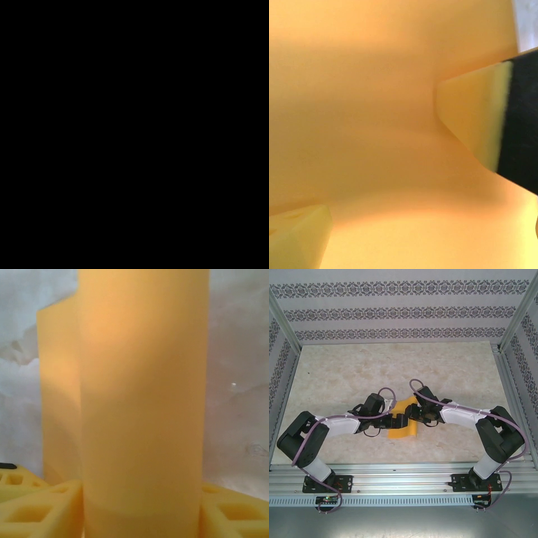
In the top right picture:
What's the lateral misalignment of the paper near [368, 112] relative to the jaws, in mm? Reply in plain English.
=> The sideways correction needed to align the end effector with the paper near [368, 112] is 32 mm left.
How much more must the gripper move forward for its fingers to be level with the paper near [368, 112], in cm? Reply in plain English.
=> Projected onto the approach axis, the distance from the fingertips to the paper near [368, 112] comes to 3.4 cm.
